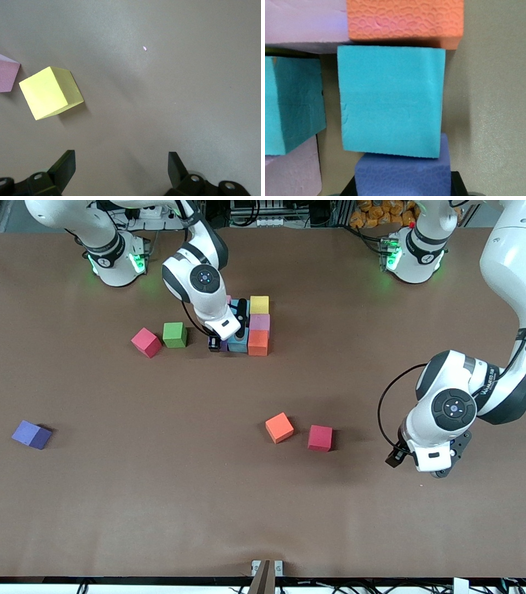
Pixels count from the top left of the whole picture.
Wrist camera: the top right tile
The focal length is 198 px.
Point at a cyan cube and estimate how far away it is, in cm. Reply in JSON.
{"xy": [392, 102], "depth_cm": 10.7}
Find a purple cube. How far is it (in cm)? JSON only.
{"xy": [403, 188], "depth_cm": 12.3}
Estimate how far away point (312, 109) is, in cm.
15.6
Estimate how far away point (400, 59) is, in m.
0.10
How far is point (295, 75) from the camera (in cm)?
13.4
